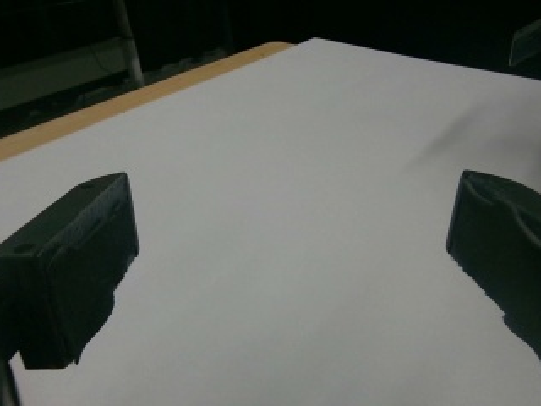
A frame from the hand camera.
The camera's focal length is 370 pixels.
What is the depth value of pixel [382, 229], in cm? 27.9 centimetres
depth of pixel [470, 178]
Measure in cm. 8.7 centimetres
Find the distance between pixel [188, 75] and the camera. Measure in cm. 59.5 centimetres
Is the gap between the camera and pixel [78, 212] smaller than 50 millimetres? nope
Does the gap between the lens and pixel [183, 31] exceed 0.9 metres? yep
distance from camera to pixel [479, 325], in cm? 21.4 centimetres
